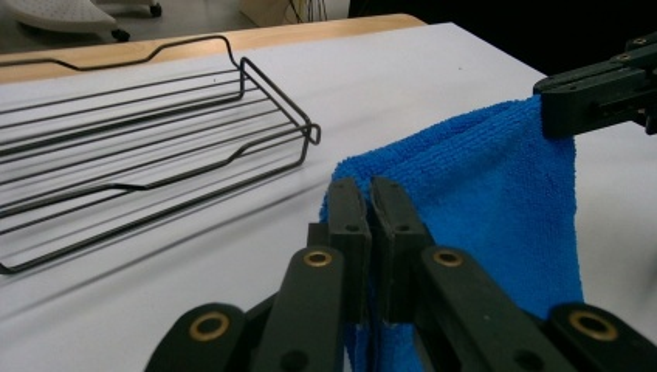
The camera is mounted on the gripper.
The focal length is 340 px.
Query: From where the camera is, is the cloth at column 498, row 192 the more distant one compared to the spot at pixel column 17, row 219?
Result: nope
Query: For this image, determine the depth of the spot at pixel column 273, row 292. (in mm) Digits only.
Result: 204
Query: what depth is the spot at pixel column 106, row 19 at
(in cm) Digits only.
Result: 140.6
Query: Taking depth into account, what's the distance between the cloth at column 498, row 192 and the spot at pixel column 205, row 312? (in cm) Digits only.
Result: 14.4
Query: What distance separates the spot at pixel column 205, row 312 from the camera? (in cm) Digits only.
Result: 6.1
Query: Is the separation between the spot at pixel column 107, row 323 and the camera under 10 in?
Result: yep
